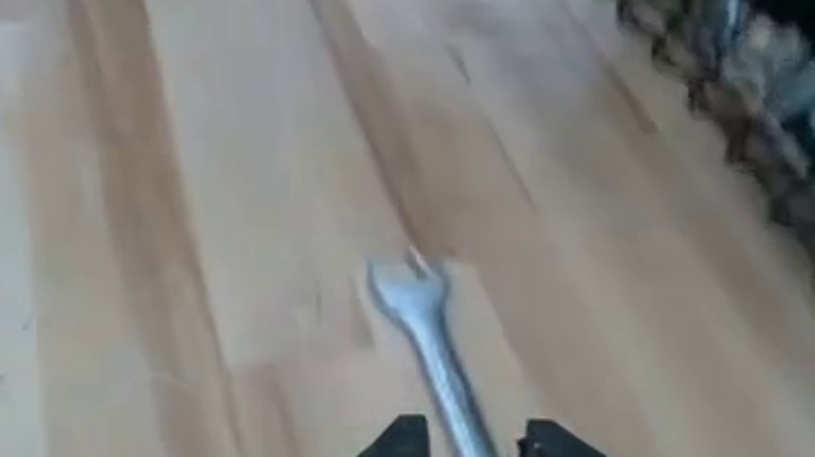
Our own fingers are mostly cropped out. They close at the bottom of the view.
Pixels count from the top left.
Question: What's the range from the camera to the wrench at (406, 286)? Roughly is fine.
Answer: 0.23 metres or so.

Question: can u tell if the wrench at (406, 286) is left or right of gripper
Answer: Confirmed: left.

